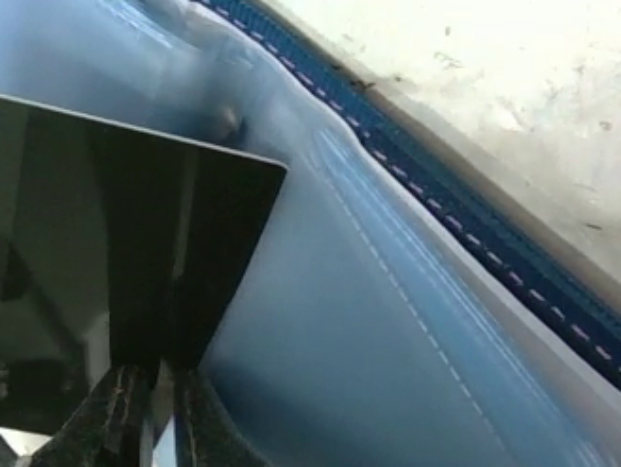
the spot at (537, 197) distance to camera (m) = 0.096
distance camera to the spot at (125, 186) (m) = 0.111
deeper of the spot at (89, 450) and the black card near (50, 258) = black card near (50, 258)
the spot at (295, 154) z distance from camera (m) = 0.109
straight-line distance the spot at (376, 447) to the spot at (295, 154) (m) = 0.042
